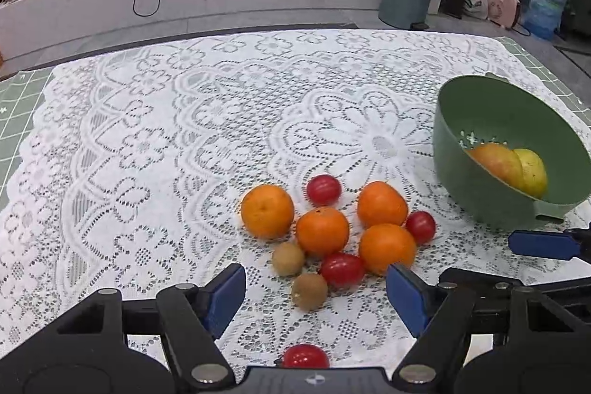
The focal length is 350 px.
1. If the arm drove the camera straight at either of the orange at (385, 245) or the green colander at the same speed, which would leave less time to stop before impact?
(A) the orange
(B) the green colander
A
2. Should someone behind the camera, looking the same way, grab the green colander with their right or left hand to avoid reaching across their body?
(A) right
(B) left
A
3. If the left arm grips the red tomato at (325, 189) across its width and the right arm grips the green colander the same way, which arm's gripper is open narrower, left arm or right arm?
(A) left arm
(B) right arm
A
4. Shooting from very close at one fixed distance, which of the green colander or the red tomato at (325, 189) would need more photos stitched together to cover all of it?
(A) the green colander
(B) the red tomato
A
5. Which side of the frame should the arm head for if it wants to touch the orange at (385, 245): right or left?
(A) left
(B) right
B
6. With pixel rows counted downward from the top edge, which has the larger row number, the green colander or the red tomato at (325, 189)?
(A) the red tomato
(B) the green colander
A
